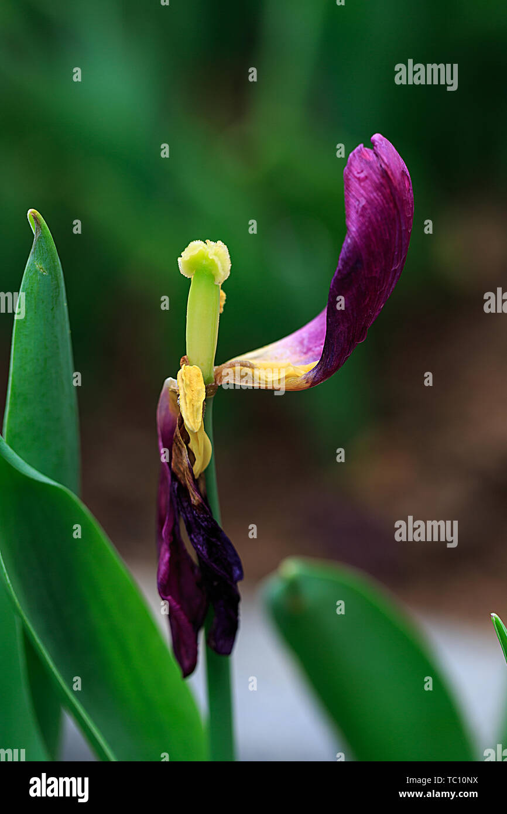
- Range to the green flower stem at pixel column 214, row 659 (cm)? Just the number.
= 26
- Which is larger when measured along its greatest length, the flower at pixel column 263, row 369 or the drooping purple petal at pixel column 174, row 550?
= flower
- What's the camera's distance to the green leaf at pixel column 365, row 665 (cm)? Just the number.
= 35
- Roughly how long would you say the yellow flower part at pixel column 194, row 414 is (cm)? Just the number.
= 2
